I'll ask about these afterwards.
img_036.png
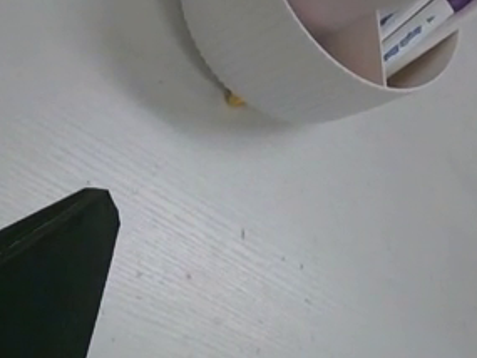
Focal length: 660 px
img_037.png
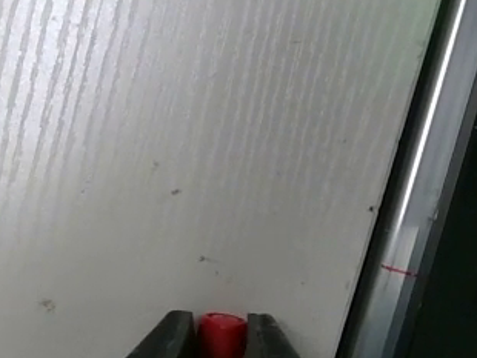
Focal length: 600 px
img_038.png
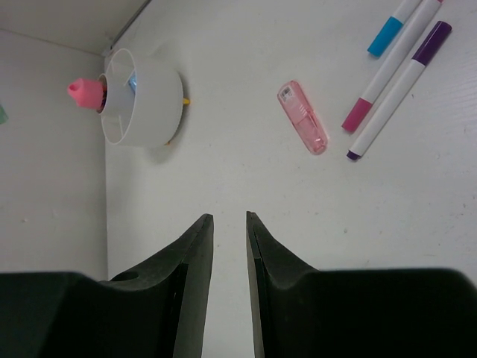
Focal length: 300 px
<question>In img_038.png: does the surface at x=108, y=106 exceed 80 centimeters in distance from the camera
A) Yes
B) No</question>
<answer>B</answer>
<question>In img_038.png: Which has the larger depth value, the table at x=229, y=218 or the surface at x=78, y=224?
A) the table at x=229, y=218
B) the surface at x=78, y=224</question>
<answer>B</answer>
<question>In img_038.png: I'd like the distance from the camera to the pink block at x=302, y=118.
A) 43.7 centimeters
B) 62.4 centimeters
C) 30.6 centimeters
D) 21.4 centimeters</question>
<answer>C</answer>
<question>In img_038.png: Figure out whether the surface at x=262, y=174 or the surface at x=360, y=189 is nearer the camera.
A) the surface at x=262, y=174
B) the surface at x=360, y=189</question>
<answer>B</answer>
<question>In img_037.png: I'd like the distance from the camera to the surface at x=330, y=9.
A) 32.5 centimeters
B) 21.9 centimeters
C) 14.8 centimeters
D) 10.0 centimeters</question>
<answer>C</answer>
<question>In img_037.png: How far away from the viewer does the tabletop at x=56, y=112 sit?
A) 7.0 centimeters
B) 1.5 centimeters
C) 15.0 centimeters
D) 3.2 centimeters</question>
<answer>C</answer>
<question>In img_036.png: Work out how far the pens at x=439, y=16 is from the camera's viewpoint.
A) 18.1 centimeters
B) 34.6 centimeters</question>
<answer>B</answer>
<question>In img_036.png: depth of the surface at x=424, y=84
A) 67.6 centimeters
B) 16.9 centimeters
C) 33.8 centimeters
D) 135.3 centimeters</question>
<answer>C</answer>
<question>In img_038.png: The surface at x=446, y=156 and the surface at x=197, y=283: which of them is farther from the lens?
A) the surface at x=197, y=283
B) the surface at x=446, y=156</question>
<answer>B</answer>
